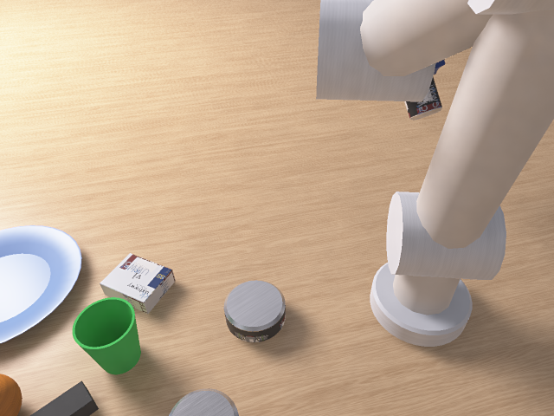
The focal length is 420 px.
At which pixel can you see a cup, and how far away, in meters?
(106,330), 0.553 meters

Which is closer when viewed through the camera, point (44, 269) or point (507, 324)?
point (507, 324)

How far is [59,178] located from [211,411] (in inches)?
26.20

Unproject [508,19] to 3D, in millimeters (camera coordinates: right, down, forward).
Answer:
(153, -125, 278)

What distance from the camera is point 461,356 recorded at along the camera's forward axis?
0.549m

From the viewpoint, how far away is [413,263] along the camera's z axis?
478mm

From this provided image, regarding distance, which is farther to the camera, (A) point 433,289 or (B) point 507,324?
(B) point 507,324

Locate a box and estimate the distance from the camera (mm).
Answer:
[138,282], 616 mm

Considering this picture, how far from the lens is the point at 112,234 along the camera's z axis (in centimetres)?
73.5

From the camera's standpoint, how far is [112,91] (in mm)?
1164

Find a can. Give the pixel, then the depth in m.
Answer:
(254, 311), 0.566 m

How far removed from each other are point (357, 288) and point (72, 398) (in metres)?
0.402

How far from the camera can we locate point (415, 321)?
549 mm

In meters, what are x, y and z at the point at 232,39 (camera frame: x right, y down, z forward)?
(-0.154, -0.583, 1.453)

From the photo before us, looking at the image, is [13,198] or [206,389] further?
[13,198]

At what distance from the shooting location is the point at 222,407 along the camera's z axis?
0.385 meters

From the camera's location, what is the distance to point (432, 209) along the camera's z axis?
0.440 meters

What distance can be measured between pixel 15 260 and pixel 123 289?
8.79 inches

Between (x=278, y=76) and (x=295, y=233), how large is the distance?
64.7 cm

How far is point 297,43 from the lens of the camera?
1.409 meters
